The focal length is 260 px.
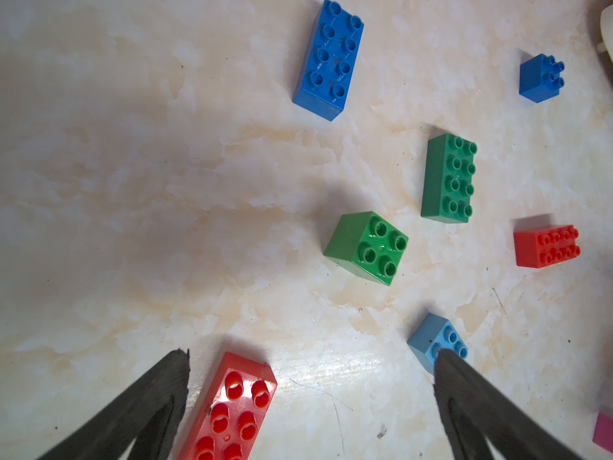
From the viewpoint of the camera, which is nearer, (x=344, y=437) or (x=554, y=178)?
(x=344, y=437)

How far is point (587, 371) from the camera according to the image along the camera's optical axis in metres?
0.30

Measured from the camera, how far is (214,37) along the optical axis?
15.6cm

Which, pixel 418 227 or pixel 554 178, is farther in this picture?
pixel 554 178

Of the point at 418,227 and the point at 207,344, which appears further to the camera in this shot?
the point at 418,227

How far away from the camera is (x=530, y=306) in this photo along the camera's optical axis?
0.857 ft

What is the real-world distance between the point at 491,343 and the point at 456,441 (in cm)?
20.2

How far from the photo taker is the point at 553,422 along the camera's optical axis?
271 mm

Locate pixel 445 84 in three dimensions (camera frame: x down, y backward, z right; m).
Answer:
(-0.121, -0.225, 0.124)

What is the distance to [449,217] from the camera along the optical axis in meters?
0.20

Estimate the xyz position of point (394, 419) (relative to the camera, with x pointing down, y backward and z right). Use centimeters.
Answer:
(13.5, -20.0, 6.7)

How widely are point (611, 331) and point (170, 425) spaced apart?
0.48 m

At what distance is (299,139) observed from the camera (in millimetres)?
175

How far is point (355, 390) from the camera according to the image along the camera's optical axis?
7.41 inches

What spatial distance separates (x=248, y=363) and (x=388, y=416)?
120mm

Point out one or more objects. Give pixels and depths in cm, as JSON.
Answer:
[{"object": "red oblong brick", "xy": [231, 406], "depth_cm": 14.1}, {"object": "light blue brick", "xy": [433, 340], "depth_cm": 19.1}]

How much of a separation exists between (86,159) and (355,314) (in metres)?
0.18

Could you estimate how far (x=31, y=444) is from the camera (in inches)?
4.93
